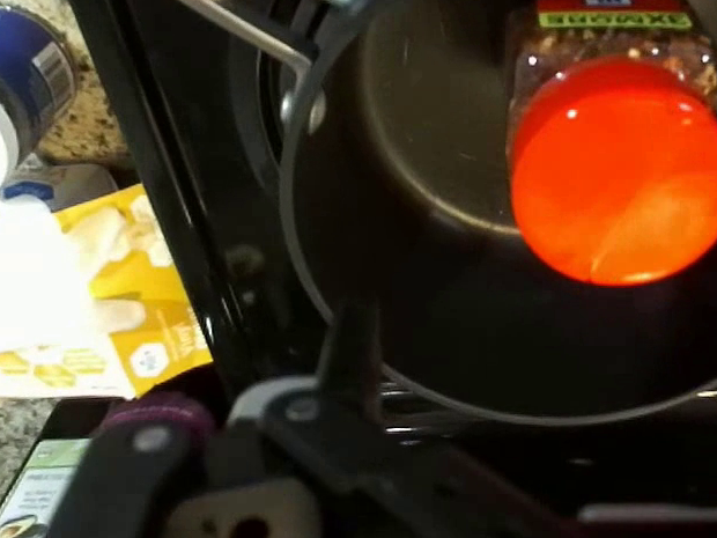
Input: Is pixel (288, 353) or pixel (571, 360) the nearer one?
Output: Looks like pixel (571, 360).
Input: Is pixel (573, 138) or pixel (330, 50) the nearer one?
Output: Looks like pixel (573, 138).
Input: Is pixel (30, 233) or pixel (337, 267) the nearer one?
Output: Looks like pixel (337, 267).
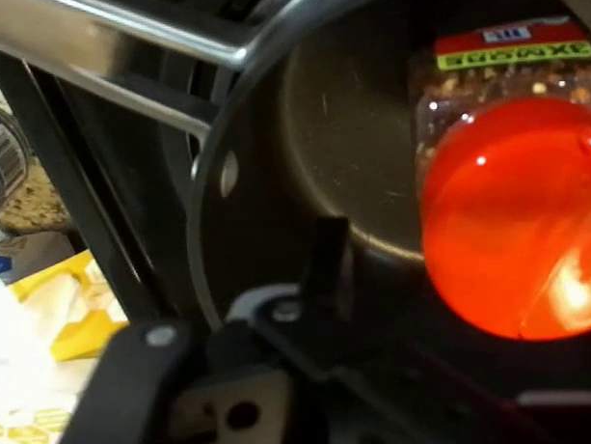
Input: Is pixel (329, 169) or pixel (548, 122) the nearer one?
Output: Looks like pixel (548, 122).
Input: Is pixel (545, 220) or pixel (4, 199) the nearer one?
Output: Looks like pixel (545, 220).
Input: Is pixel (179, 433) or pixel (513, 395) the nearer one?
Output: Looks like pixel (179, 433).
